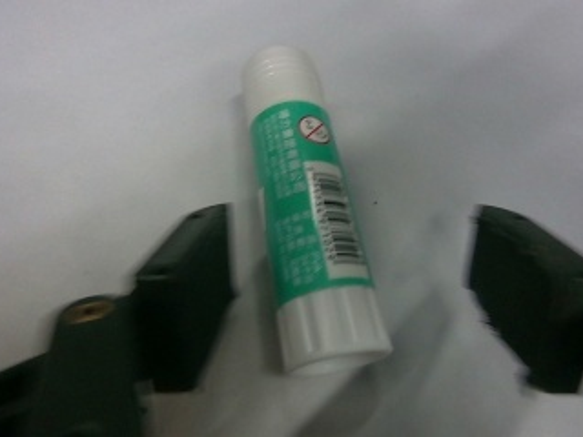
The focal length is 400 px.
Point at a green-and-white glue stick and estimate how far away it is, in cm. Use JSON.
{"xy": [316, 233], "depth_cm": 9.4}
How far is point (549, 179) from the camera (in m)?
0.147
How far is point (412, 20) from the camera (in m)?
0.187
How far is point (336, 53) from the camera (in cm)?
16.8
